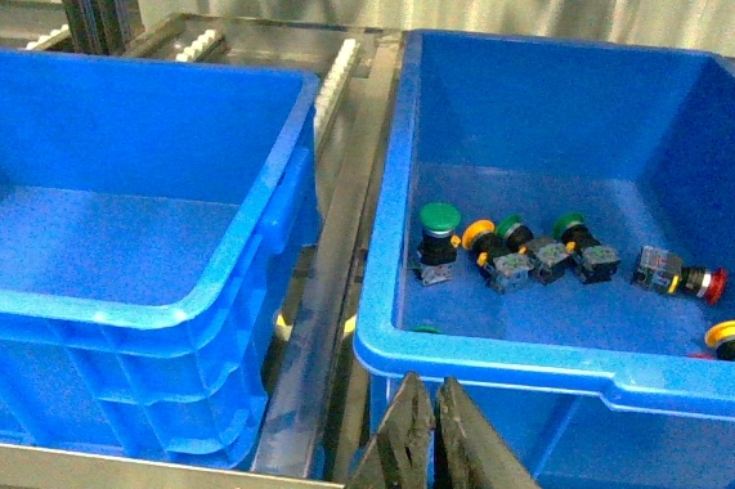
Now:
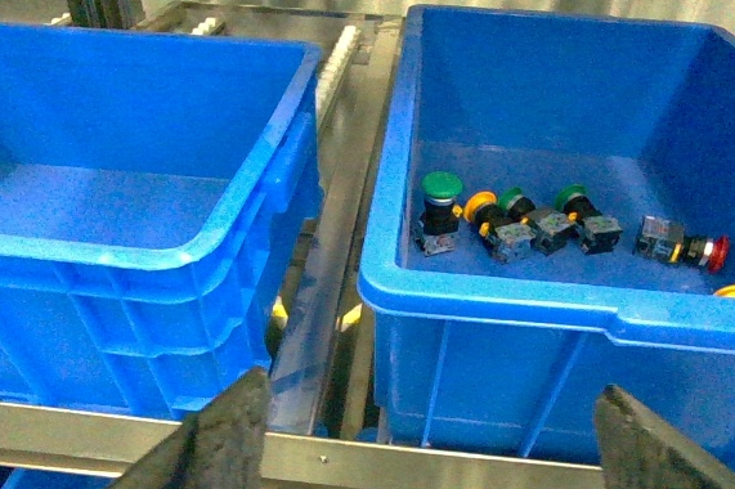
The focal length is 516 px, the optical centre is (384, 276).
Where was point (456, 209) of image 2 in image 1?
[454, 239]
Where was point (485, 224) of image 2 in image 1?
[484, 254]
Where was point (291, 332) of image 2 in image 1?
[287, 369]
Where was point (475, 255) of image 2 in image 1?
[473, 284]
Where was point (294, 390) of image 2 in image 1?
[290, 430]
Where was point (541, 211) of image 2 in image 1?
[539, 241]
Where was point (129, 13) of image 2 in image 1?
[128, 27]
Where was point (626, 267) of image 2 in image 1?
[623, 298]
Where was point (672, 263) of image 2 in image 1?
[670, 294]
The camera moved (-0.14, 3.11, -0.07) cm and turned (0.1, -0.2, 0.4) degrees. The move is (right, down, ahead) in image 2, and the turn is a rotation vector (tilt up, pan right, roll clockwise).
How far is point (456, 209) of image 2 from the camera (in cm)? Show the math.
In image 1: (454, 239)
Lens distortion: small
Without the rotation = (454, 239) rotated by (-0.1, 0.2, -0.4) degrees = (456, 239)
Shift in y = 239 − 209 = 30 px
Pixels from centre = 239 − 276 = -37 px
Depth = (focal length × move down − pixels from centre × move ahead) ÷ shift = (516 × 3.11 − (-37) × (-0.07)) ÷ 30 = (1604.76 − 2.59) ÷ 30 = 1602.17 ÷ 30 = 53.4 cm
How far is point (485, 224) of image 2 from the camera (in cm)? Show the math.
In image 1: (484, 254)
Lens distortion: small
Without the rotation = (484, 254) rotated by (-0.1, 0.2, -0.4) degrees = (486, 254)
Shift in y = 254 − 224 = 30 px
Pixels from centre = 254 − 276 = -22 px
Depth = (focal length × move down − pixels from centre × move ahead) ÷ shift = (516 × 3.11 − (-22) × (-0.07)) ÷ 30 = (1604.76 − 1.54) ÷ 30 = 1603.22 ÷ 30 = 53.4 cm
